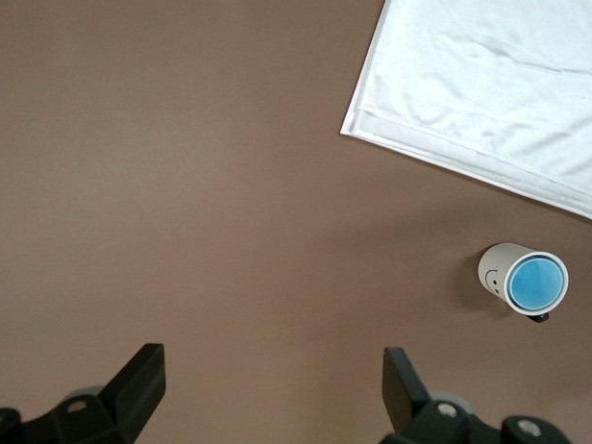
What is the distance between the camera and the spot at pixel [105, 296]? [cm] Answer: ~60.0 centimeters
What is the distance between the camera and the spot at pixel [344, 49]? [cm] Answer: ~55.4 centimeters
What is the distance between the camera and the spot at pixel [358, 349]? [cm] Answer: ~62.5 centimeters
